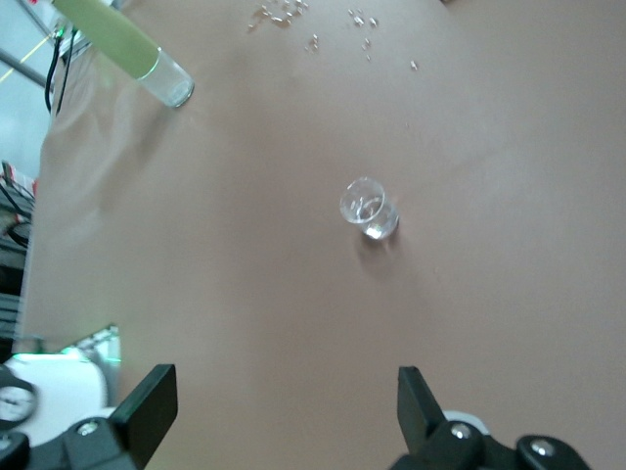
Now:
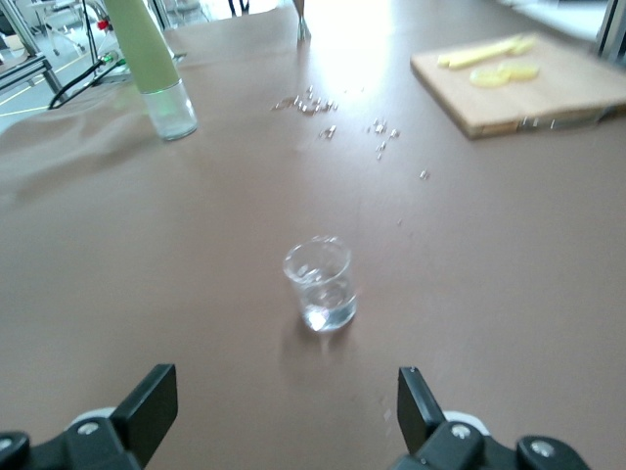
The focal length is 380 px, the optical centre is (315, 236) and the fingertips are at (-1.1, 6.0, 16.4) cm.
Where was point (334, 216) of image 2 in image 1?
[352, 137]
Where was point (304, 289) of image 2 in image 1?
[363, 224]
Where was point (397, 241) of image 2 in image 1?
[410, 143]
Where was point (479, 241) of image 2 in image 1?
[475, 119]
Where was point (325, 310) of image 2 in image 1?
[379, 226]
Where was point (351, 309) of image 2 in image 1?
[395, 216]
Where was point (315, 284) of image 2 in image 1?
[369, 220]
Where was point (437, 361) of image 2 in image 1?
[470, 233]
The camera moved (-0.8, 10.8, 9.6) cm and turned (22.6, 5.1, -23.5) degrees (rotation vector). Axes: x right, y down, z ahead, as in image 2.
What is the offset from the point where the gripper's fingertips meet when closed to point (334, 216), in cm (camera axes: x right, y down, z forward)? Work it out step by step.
Match in image 1: (352, 137)
Lens distortion: small
Corrected for the turn = (352, 137) rotated by (-22.6, -5.1, 23.5) degrees = (323, 301)
Parallax in y = 301 − 216 = 85 px
Pixels from centre = 301 − 236 = 65 px
Depth = (focal length × move down − pixels from centre × move ahead) ÷ parallax = (380 × 10.8 − 65 × 9.6) ÷ 85 = (4104 − 624) ÷ 85 = 3480 ÷ 85 = 40.9 cm
Right of the camera = (x − centre x) × depth ÷ focal length = (334 − 315) × 40.9 ÷ 380 = 2.0 cm
Down from the camera = (y − centre y) × depth ÷ focal length = (216 − 236) × 40.9 ÷ 380 = -2.2 cm
From the fingertips = (right, down, depth) − fingertips = (2.0, -2.2, 40.9) − (-1.1, 6.0, 16.4) = (3.1, -8.2, 24.5) cm
Would closing now pinch that exact spot? no
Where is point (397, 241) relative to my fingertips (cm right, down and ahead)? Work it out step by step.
Match in image 1: (410, 143)
Lens distortion: small
Corrected for the turn = (410, 143) rotated by (-22.6, -5.1, 23.5) degrees = (373, 329)
Parallax in y = 329 − 241 = 88 px
Pixels from centre = 329 − 236 = 93 px
Depth = (focal length × move down − pixels from centre × move ahead) ÷ parallax = (380 × 10.8 − 93 × 9.6) ÷ 88 = (4104 − 892.8) ÷ 88 = 3211.2 ÷ 88 = 36.5 cm
Right of the camera = (x − centre x) × depth ÷ focal length = (397 − 315) × 36.5 ÷ 380 = 7.9 cm
Down from the camera = (y − centre y) × depth ÷ focal length = (241 − 236) × 36.5 ÷ 380 = 0.5 cm
From the fingertips = (right, down, depth) − fingertips = (7.9, 0.5, 36.5) − (-1.1, 6.0, 16.4) = (9.0, -5.5, 20.1) cm
Would closing now pinch that exact spot? no
